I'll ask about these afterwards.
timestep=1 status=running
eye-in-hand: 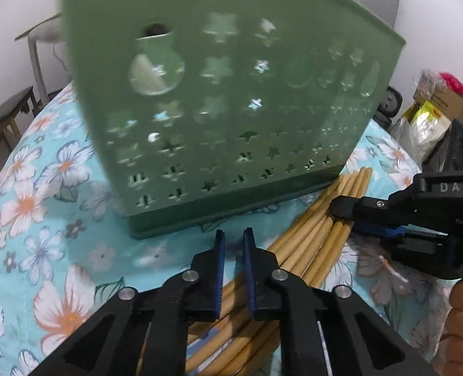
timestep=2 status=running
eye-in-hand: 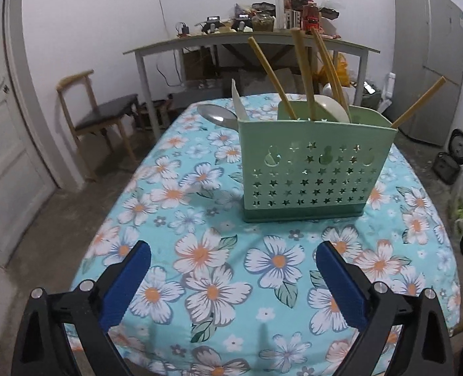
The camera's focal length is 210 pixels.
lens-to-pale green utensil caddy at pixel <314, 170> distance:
8.4 inches.
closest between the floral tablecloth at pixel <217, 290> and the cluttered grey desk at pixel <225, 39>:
The floral tablecloth.
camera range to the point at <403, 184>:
11.2 inches.
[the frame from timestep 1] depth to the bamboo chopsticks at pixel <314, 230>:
5.1 inches.
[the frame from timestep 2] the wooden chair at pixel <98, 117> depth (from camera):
37.0 inches.
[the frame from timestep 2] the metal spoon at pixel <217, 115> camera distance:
9.3 inches.
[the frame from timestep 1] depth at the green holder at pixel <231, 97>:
3.0 inches.
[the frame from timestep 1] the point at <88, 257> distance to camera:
3.9 inches.
